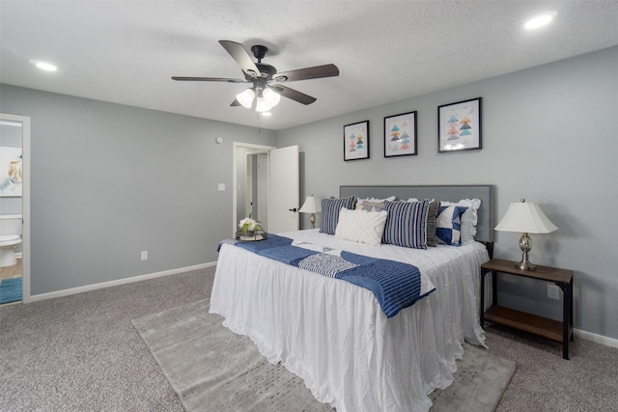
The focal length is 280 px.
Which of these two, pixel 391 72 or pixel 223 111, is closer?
pixel 391 72

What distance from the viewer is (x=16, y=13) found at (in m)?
1.78

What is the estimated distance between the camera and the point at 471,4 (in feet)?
5.56

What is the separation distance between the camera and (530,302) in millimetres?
2605

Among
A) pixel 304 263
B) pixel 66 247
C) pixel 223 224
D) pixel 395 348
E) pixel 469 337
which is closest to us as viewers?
pixel 395 348

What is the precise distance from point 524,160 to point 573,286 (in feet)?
3.79

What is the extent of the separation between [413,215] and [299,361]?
1.59 meters

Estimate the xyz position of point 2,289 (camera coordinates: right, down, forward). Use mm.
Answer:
(-3927, 1076, 3539)

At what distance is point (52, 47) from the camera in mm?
2207

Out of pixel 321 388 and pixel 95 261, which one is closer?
pixel 321 388

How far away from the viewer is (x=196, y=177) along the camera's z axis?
4.34m

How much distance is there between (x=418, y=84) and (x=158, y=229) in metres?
3.88

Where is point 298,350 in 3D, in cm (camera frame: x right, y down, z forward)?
(-7, 102, 194)

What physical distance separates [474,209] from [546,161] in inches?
27.8

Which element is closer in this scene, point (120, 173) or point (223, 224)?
point (120, 173)

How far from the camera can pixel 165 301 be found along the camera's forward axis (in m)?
3.15

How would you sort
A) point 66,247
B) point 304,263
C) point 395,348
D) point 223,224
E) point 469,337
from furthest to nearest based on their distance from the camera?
point 223,224 → point 66,247 → point 469,337 → point 304,263 → point 395,348

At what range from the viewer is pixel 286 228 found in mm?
4902

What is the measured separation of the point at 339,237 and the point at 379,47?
1807 millimetres

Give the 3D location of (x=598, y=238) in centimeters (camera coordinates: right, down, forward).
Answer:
(237, 27, 226)

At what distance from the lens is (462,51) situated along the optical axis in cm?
227

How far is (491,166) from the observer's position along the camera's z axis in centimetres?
279

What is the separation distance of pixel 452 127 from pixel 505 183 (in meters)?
0.80
